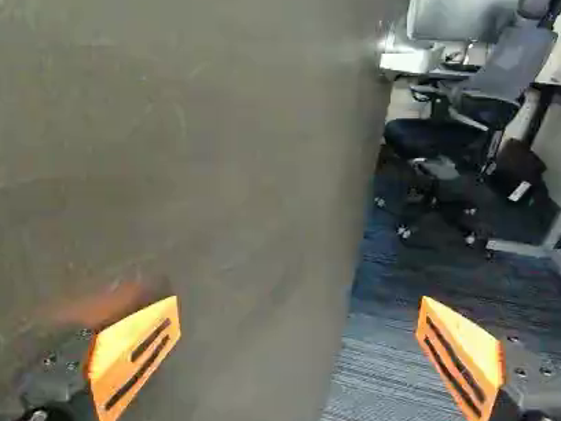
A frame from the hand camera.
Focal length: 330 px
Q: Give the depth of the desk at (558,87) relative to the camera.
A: 6.8ft
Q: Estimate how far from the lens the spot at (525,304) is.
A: 4.6ft
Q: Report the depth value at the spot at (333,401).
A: 3.3ft
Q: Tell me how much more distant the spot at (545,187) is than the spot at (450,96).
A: 1.4ft
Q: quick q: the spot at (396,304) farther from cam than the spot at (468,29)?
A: No
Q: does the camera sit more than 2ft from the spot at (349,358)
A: Yes
